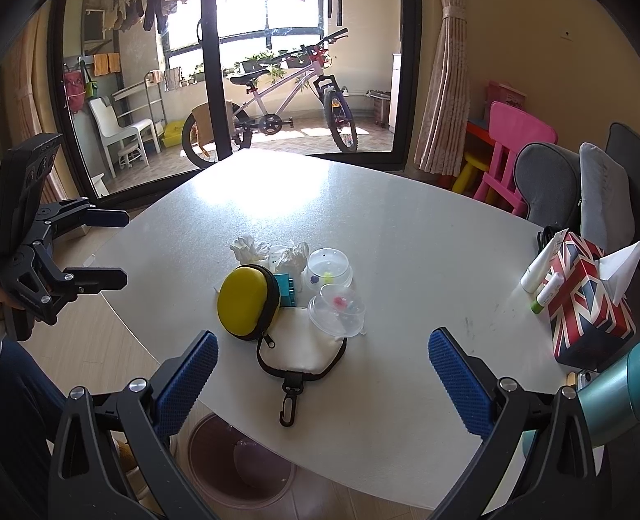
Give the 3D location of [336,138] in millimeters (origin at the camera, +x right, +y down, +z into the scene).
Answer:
(100, -766, 1463)

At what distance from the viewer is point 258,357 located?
225mm

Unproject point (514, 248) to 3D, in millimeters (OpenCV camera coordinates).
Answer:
(342, -21, 348)

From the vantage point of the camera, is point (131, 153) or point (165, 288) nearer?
point (165, 288)

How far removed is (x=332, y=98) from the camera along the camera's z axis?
1435mm

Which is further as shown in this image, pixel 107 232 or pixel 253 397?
pixel 107 232

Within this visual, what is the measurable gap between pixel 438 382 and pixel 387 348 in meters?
0.065

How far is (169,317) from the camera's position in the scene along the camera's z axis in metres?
0.267

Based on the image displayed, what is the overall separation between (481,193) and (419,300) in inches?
41.82

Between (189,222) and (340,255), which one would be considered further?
(189,222)

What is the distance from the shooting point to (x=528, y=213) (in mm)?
505

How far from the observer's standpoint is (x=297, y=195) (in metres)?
0.459

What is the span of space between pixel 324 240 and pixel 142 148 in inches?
104.29

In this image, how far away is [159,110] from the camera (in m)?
2.082

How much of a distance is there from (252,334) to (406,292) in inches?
7.26

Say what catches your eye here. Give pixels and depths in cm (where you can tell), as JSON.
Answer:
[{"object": "yellow round case", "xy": [248, 301], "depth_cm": 22.8}, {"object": "pink trash bin", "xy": [240, 459], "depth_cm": 45.2}, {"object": "Union Jack tissue box", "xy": [589, 299]}, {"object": "bicycle", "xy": [281, 106], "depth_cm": 142.2}, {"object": "teal bottle", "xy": [614, 389]}]

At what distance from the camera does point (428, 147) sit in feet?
3.923

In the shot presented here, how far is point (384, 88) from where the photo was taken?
2.200 metres
